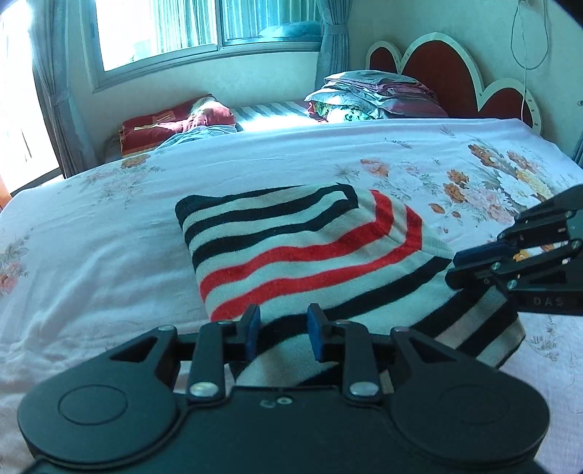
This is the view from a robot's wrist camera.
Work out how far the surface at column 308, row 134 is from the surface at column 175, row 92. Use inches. I'd say 57.8 inches.
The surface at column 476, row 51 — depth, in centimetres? Looks like 95.1 centimetres.
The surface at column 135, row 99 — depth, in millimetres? 1384 millimetres, roughly.
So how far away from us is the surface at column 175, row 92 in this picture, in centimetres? Maybe 147.7 centimetres.
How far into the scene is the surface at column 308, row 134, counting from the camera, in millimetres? About 519 millimetres.
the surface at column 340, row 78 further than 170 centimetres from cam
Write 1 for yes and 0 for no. 0
